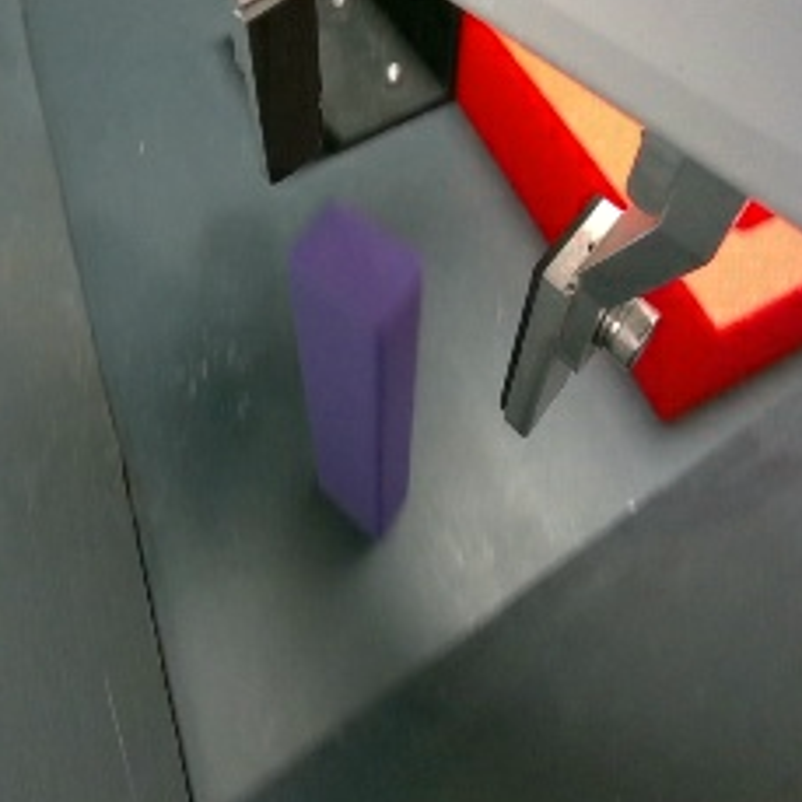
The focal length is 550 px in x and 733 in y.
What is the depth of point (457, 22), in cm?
30.6
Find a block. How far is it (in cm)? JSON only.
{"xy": [355, 288], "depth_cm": 13.6}
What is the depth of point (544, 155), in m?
0.266
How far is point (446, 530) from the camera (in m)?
0.214
